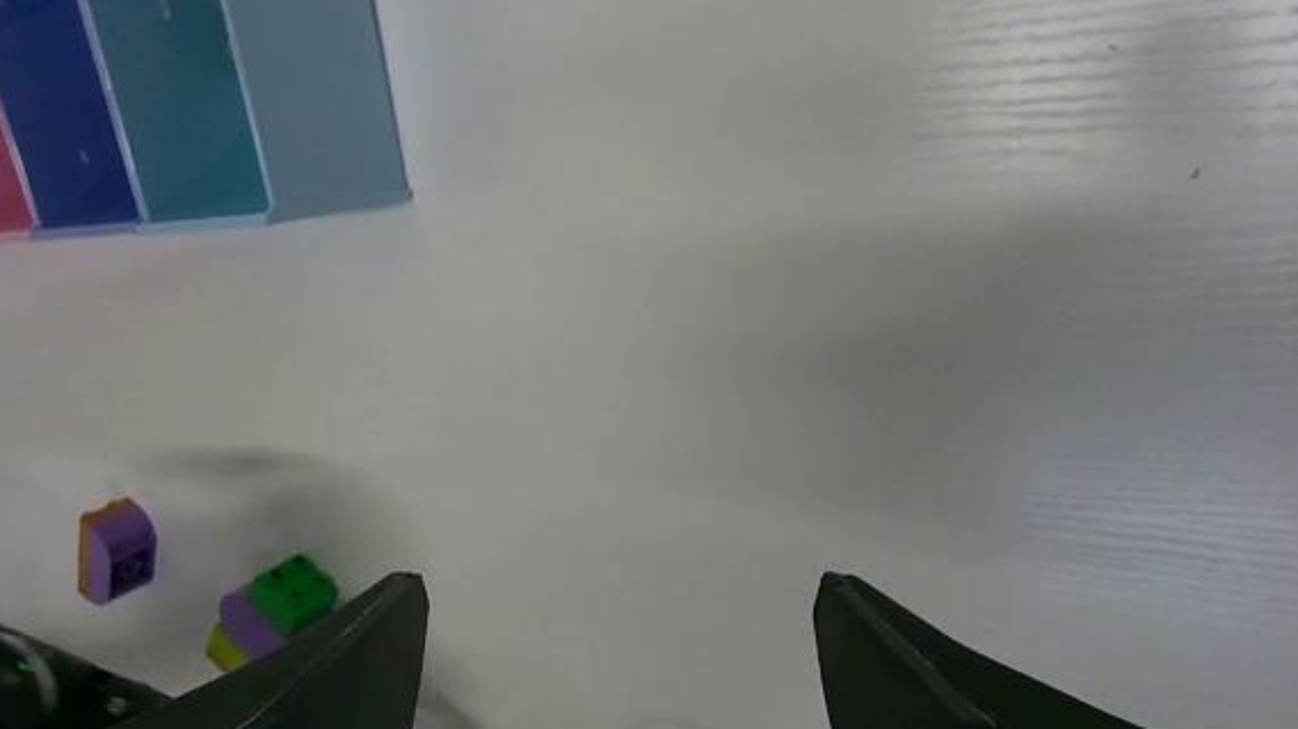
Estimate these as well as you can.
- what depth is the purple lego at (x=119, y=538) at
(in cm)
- The camera is 53.5 centimetres from the purple lego at (x=119, y=538).
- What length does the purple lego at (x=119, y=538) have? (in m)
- I'd say 0.060 metres.
